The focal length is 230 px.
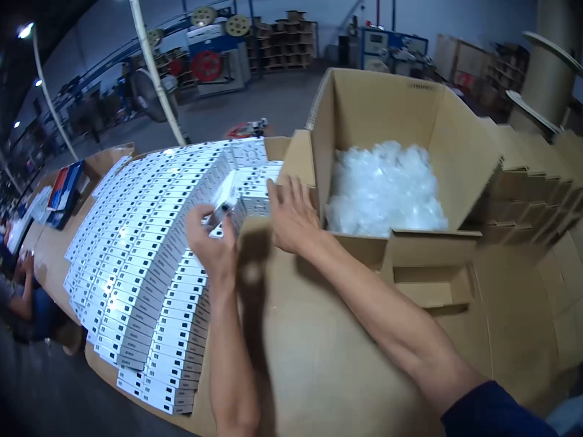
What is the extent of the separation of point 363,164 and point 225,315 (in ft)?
1.63

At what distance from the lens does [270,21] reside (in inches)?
160.89

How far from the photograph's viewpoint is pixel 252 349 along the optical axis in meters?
0.44

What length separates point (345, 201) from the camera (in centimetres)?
50.6

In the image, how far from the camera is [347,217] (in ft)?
1.57

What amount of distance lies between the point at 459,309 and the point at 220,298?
19.21 inches

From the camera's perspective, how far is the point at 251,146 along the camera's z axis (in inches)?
25.23

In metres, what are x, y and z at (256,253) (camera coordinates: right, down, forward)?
(-0.094, 0.092, 0.589)

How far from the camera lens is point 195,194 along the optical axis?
53.5cm

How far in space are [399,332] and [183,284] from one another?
446 millimetres

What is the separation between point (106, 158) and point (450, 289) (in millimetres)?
1542

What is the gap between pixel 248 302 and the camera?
19.85 inches

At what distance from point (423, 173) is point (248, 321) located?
585mm

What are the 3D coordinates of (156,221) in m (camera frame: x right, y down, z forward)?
(-0.320, 0.007, 0.464)

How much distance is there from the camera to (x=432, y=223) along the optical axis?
1.486 feet

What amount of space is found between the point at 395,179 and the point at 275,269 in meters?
0.37

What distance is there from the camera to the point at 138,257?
1.335 ft

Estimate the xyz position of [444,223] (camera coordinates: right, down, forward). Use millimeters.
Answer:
(340, 10, 416)
